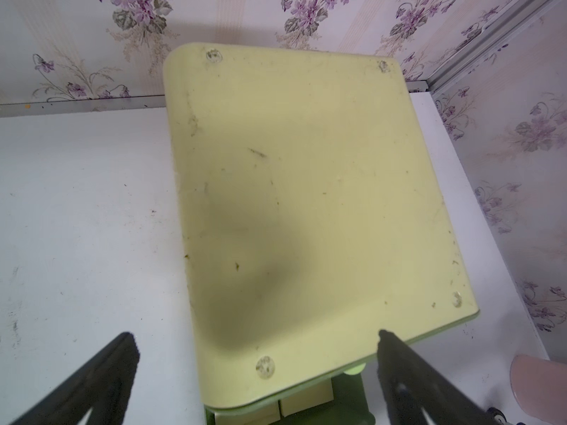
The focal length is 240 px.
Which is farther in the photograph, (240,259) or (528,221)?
(528,221)

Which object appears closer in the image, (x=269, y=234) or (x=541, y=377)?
(x=269, y=234)

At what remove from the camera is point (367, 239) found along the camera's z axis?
0.156 metres

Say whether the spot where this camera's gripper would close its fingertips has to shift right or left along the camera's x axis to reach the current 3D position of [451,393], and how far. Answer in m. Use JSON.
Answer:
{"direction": "right", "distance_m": 0.053}

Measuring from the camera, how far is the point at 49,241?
0.888ft

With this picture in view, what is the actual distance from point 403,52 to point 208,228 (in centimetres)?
57.2

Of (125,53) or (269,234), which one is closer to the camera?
(269,234)

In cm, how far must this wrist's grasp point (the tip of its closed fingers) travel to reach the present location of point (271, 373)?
3.2

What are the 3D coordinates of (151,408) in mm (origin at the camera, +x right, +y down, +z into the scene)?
(-157, 216, 270)

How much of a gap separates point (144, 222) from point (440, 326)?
334mm

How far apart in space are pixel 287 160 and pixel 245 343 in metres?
0.098

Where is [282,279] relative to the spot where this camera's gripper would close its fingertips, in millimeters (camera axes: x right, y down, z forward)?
(7, -15, 34)

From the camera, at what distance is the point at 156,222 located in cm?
31.9

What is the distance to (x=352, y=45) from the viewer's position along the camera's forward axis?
16.86 inches

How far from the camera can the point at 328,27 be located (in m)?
0.370

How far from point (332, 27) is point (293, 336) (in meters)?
0.418

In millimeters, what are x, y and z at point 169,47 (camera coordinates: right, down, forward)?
(-153, -206, 303)

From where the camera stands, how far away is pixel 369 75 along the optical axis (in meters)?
0.194

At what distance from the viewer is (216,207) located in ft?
0.415

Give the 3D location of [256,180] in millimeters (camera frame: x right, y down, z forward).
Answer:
(-17, -17, 138)

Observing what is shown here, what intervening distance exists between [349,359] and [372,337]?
1.9 centimetres

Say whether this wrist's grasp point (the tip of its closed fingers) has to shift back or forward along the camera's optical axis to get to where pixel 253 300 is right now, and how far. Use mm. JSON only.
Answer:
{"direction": "forward", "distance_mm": 26}

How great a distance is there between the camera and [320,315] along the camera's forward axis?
132 millimetres

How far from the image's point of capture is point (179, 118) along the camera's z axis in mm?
135

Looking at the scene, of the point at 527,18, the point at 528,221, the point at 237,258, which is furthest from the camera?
the point at 528,221

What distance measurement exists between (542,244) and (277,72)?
2.290ft

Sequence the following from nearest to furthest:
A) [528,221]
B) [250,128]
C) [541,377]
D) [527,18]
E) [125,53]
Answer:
1. [250,128]
2. [125,53]
3. [541,377]
4. [527,18]
5. [528,221]
